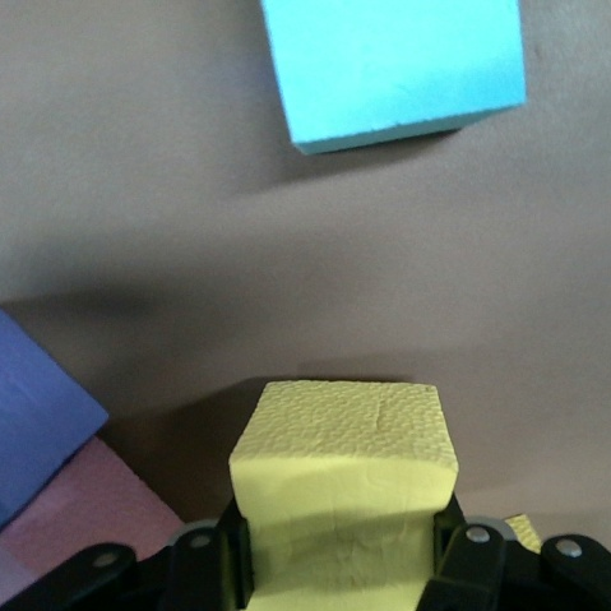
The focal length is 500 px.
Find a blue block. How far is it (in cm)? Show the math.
Pixel: (393, 66)
Opposite edges: (276, 78), (523, 57)
Apparent size = sqrt((523 - 276)^2 + (78 - 57)^2) = 248 px
True size: about 5.9 cm
Distance = focal length * true size / apparent size = 500 * 5.9 / 248 = 11.9 cm
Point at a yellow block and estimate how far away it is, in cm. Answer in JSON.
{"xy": [342, 490], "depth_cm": 12.0}
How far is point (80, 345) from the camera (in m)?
0.188
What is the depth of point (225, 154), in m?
0.173
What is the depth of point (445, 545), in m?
0.121
